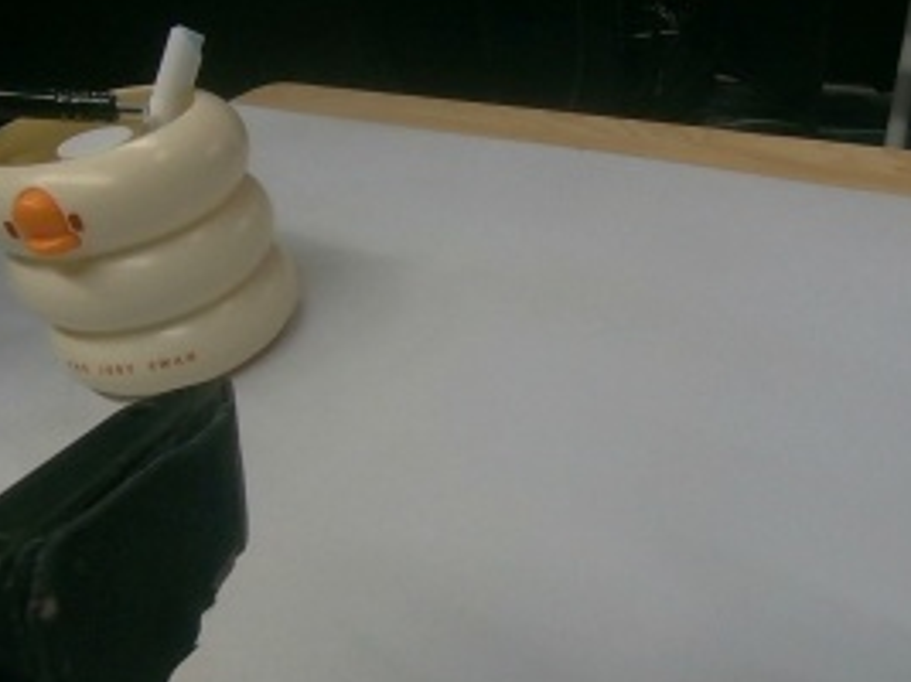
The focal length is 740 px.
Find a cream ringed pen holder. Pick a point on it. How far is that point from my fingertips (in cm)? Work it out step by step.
Where the fingertips would meet: pixel (586, 410), depth ≈ 11.2 cm
Cream ringed pen holder: pixel (148, 264), depth ≈ 26.1 cm
Forward = object depth - fingertip depth = 26.1 - 11.2 = 14.9 cm
Right of the fingertips ≈ -14.3 cm
Down from the fingertips ≈ -4.3 cm
Distance = √(forward² + right² + down²) = √(14.9² + (-14.3)² + (-4.3)²) = 21.1 cm
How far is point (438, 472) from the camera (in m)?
0.251
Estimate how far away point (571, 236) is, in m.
0.364
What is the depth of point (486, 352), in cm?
29.9
